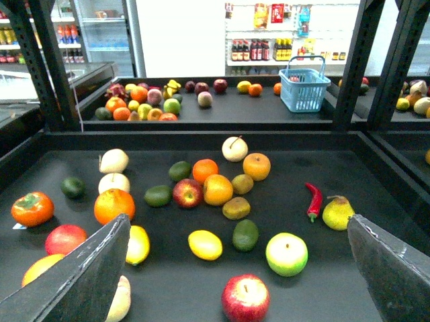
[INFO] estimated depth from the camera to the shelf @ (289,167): 88.7 cm
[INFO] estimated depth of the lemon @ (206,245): 56.3 cm
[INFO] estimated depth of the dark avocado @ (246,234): 58.6 cm
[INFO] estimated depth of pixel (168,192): 72.9 cm
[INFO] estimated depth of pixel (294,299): 49.9 cm
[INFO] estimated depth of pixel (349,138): 96.3 cm
